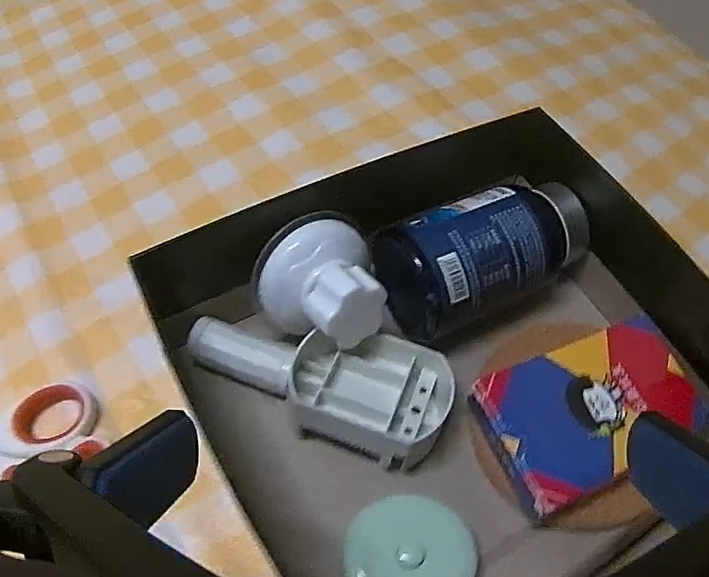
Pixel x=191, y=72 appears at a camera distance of 0.401 m.
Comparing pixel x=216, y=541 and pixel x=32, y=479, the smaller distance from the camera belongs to pixel x=32, y=479.
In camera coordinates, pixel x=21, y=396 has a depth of 0.270 m.
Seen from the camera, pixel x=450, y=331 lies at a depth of 0.271 m.
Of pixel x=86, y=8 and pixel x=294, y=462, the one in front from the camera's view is pixel x=294, y=462.
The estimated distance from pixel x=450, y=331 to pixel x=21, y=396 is 0.197 m.
